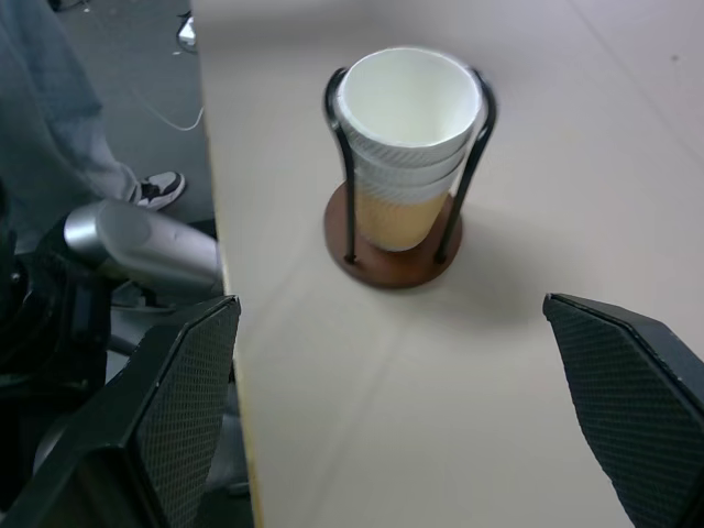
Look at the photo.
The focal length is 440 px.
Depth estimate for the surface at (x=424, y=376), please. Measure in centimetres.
28.1
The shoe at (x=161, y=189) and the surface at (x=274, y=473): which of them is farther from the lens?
shoe at (x=161, y=189)
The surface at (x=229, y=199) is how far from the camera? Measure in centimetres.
34.9
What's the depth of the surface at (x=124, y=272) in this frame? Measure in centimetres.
45.2
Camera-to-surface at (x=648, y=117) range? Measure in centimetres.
38.8
